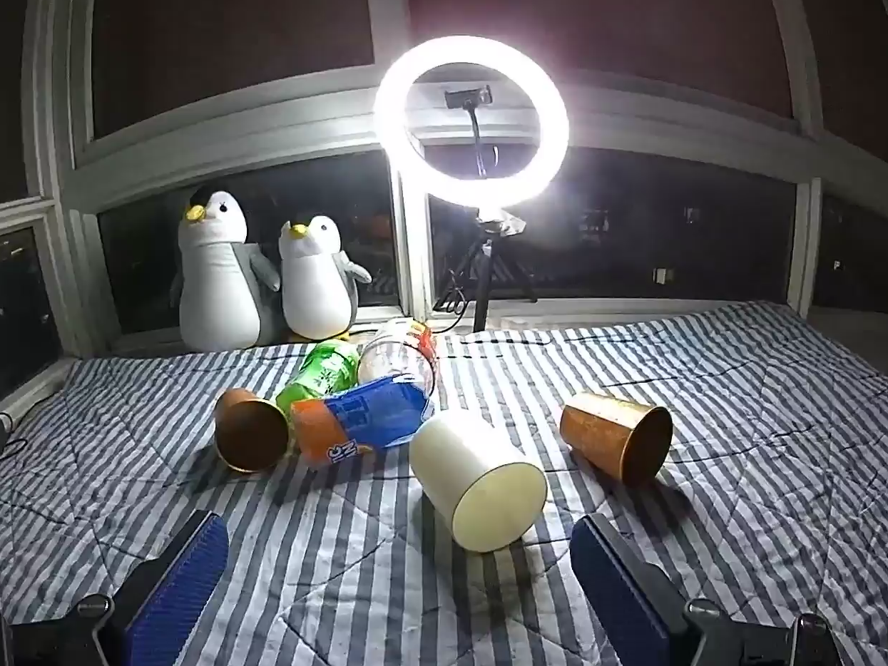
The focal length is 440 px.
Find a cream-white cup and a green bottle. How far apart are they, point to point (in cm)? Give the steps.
Cream-white cup: pixel (480, 483), depth ≈ 26.6 cm
Green bottle: pixel (329, 368), depth ≈ 47.2 cm
Difference across the image ≈ 14.8 cm
Depth difference = 47.2 - 26.6 = 20.6 cm
Distance = sqrt(difference across the image^2 + depth difference^2) = sqrt(14.8^2 + 20.6^2) = 25.4 cm
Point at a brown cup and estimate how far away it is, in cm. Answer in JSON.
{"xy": [627, 438], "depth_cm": 30.0}
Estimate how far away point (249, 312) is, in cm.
69.4
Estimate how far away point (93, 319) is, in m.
0.80
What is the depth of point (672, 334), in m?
0.58
